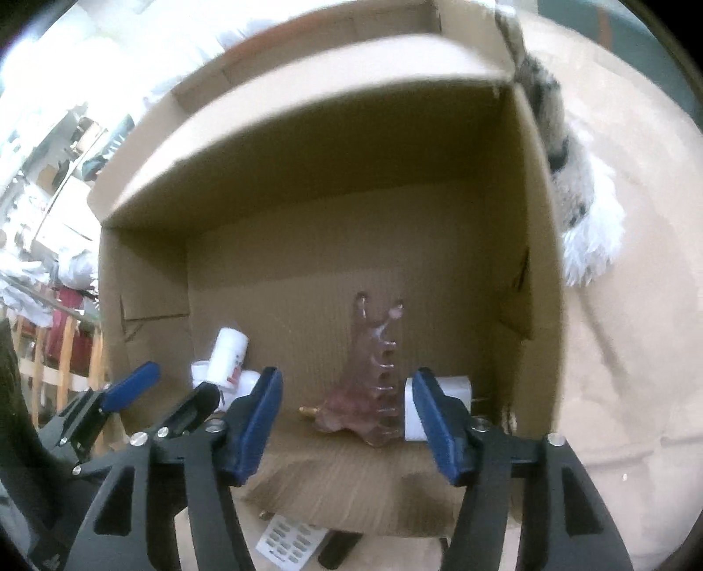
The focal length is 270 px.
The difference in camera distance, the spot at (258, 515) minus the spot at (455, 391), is 29 millimetres.
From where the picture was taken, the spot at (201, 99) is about 201 millimetres away.
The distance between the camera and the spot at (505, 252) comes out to 122 millimetres.
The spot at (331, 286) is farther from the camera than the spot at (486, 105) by 119 millimetres.
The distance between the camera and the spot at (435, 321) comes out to 172 millimetres.
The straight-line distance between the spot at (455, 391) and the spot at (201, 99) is 368 millimetres.
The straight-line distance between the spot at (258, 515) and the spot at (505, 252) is 278 millimetres.
